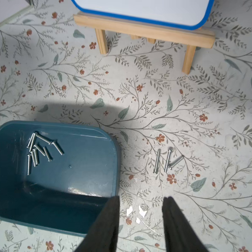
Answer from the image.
Operator: Project the fingertip-to-box @ (38, 150) vector onto the approach axis: how long is it? No need to be exact. Say it as you would aloud.
Robot: nineteen centimetres
Operator: L/R offset to the box @ (38, 150) from the tips? No need to be exact. Say it as you would aloud.
Robot: left twenty-four centimetres
